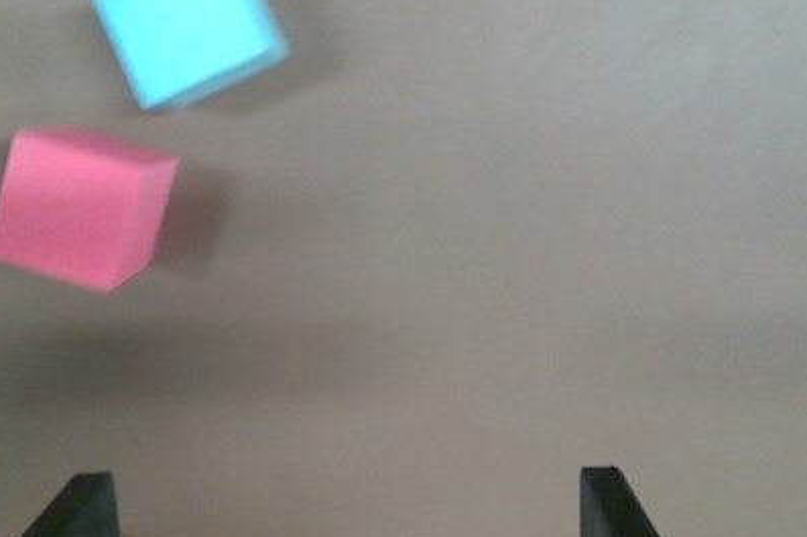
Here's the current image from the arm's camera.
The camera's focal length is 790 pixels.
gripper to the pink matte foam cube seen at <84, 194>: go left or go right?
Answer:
left
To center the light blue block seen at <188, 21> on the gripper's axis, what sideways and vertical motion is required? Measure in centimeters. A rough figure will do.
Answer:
8 cm left and 11 cm up
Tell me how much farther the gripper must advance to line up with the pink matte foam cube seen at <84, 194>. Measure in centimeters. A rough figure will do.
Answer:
19 cm
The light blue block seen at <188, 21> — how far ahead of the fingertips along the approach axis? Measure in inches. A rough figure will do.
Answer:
8 in
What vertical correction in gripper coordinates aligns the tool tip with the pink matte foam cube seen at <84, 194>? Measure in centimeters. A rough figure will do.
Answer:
4 cm up
